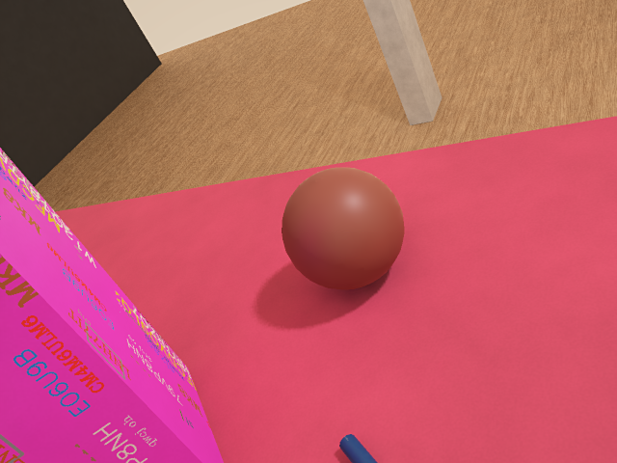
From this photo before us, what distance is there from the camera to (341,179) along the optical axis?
0.601 feet

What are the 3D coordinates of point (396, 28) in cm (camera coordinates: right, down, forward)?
(32.4, -74.4, 206.5)

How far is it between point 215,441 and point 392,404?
0.058 meters

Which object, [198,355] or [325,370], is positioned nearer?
[325,370]

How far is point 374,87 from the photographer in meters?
2.795

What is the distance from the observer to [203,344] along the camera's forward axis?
216mm

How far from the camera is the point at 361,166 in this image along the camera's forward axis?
0.889 feet

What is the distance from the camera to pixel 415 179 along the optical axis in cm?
24.2

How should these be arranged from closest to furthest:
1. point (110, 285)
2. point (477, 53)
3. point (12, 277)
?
point (12, 277)
point (110, 285)
point (477, 53)

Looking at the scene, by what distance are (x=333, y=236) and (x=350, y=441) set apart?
0.061m

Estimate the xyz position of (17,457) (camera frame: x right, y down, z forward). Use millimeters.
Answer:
(-64, 50, 124)

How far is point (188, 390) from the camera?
18.5 cm

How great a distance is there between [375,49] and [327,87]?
1.299 feet

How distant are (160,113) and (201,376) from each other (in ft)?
13.559

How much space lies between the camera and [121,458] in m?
0.135

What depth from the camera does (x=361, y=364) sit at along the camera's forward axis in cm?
17.5

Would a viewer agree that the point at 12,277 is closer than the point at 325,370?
Yes

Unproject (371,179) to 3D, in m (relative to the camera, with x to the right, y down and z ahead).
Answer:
(0.021, -0.017, 0.187)

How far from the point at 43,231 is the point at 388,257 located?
0.338 feet

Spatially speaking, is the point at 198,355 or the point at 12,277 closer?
the point at 12,277

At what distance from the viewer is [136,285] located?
274 mm

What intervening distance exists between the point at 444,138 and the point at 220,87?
2.248m

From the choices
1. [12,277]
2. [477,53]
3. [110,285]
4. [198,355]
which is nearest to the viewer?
[12,277]
